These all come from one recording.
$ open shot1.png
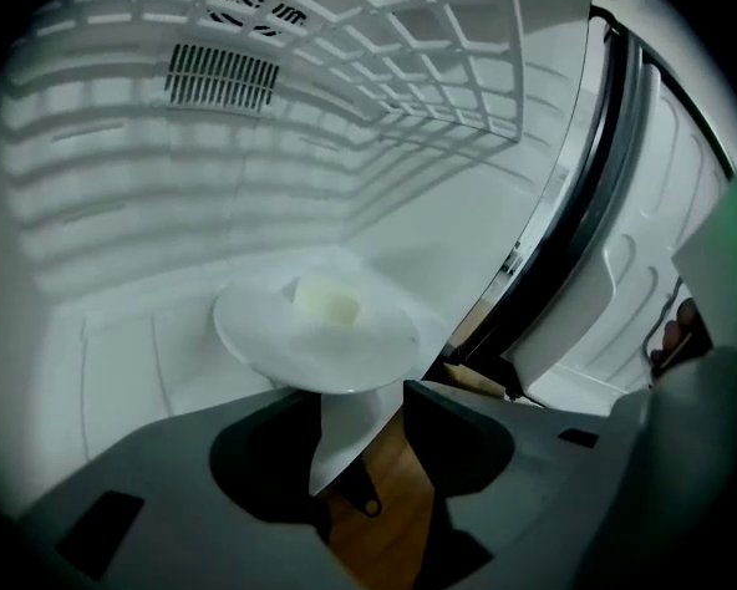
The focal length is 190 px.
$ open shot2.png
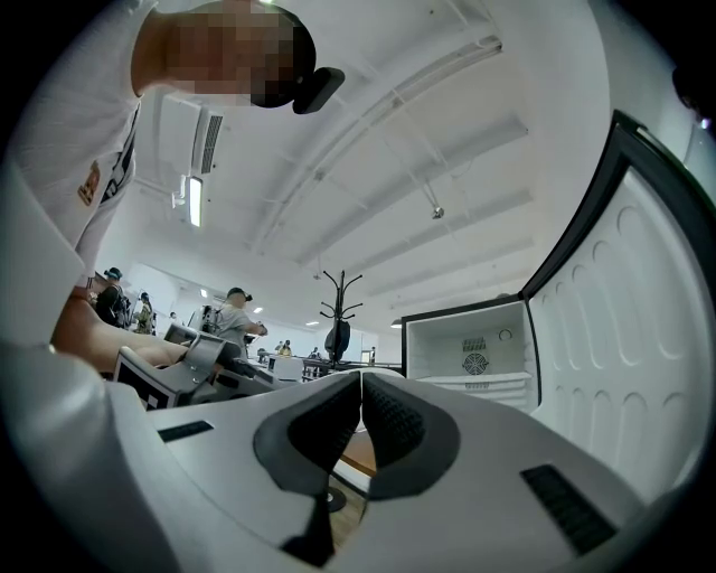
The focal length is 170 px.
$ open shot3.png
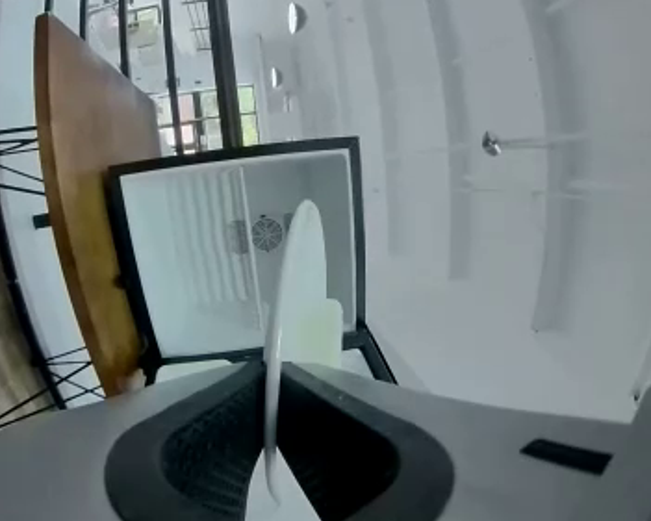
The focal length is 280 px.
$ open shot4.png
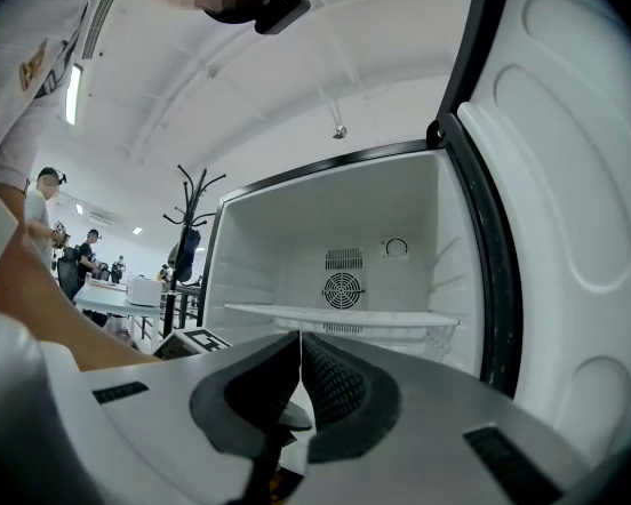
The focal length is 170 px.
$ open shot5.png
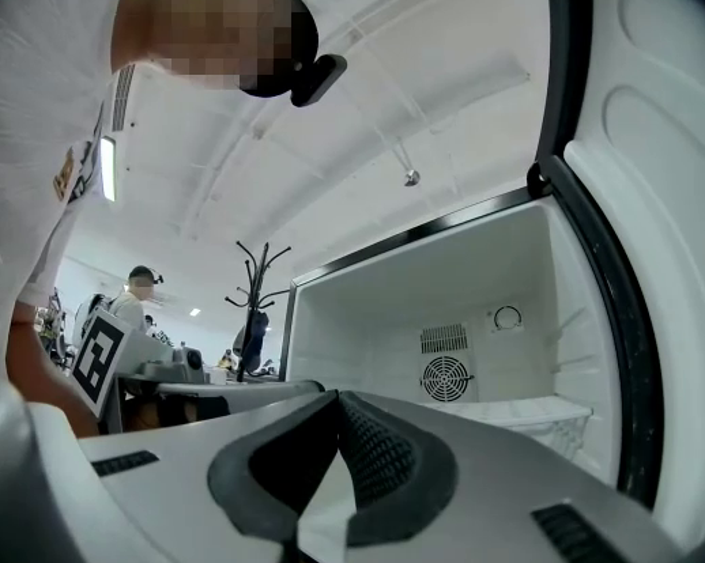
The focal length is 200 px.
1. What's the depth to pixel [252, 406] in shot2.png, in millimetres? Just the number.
56
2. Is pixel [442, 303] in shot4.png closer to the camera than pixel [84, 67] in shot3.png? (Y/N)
Y
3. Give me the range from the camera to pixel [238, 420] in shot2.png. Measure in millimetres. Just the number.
47
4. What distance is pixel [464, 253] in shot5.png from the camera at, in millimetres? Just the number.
248
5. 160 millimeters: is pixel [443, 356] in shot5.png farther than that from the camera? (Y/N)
Y
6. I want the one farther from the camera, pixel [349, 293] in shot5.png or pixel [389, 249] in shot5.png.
pixel [349, 293] in shot5.png
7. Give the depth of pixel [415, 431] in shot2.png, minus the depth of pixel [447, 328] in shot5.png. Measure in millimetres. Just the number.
-330
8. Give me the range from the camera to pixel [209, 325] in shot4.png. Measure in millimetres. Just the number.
279
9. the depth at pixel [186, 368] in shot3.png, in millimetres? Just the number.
596
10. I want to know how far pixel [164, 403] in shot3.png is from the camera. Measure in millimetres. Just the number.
69
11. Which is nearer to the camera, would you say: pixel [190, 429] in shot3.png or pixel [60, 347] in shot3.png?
pixel [190, 429] in shot3.png
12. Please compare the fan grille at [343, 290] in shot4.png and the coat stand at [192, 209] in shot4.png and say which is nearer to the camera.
fan grille
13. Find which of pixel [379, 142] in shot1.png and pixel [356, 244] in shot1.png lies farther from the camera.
pixel [356, 244] in shot1.png
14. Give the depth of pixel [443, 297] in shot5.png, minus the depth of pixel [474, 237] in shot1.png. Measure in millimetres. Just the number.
183
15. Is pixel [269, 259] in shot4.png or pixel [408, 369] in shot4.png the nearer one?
pixel [408, 369] in shot4.png
